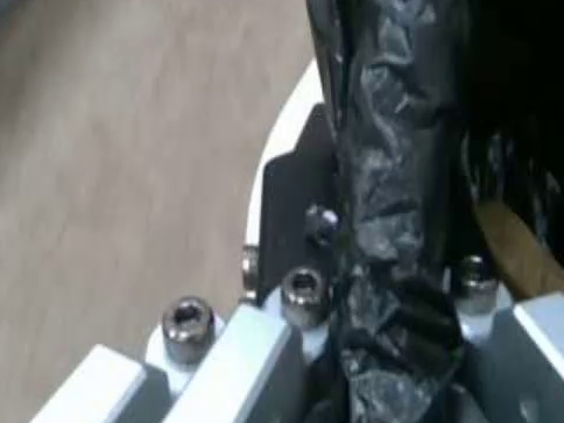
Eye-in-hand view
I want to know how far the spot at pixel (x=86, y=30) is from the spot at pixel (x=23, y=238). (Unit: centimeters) 19.9 centimeters
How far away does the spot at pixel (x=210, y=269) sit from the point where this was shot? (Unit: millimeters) 491 millimeters
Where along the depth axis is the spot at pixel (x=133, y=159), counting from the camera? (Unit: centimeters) 54.8 centimeters
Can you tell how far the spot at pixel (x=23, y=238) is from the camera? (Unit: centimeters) 52.7 centimeters
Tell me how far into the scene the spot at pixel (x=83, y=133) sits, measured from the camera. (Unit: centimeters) 56.7 centimeters
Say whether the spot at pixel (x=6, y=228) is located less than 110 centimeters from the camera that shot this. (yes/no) Yes
